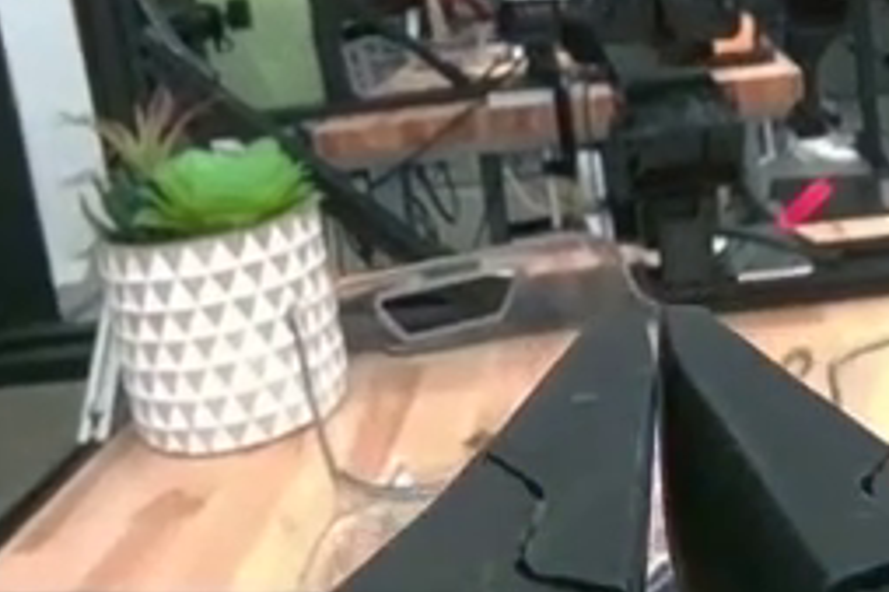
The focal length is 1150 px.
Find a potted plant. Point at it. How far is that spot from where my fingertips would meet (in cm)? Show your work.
Where the fingertips would meet: at (673, 368), depth ≈ 10.9 cm
Potted plant: at (225, 331), depth ≈ 63.3 cm
Forward = object depth - fingertip depth = 63.3 - 10.9 = 52.4 cm
Right of the fingertips ≈ -19.7 cm
Down from the fingertips ≈ 6.9 cm
Distance = sqrt(forward^2 + right^2 + down^2) = sqrt(52.4^2 + (-19.7)^2 + 6.9^2) = 56.4 cm
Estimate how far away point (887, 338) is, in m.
0.681
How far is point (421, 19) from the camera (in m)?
2.012
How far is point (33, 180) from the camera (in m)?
2.792
